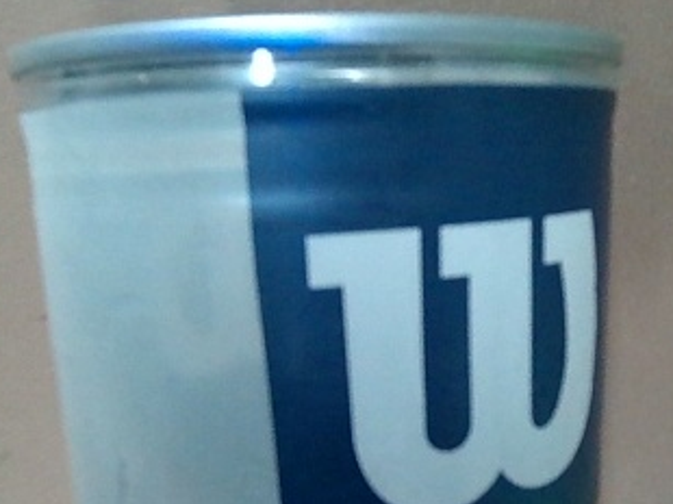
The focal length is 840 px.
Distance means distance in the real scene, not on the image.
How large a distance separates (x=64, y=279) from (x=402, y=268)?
4.0cm

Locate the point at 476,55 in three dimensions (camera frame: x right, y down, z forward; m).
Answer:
(0.014, -0.019, 0.085)

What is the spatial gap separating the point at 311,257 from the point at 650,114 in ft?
0.411

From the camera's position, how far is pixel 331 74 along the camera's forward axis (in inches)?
3.22

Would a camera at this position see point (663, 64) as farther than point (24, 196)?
No

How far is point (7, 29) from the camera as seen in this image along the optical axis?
0.648 ft

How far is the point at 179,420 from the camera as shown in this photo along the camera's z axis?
0.090 metres

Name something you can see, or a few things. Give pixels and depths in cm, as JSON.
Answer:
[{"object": "Wilson can", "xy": [352, 426], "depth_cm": 8.6}]

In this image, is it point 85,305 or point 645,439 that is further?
point 645,439

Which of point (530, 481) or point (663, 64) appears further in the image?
point (663, 64)

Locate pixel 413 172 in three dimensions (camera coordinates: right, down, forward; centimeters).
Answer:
(0.8, -0.8, 8.4)

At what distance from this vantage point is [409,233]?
3.32 inches

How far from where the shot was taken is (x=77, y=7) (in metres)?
0.195

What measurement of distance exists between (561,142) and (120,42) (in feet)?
0.152

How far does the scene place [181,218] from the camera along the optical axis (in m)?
0.087

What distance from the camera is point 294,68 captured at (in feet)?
0.269

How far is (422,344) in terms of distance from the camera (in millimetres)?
86
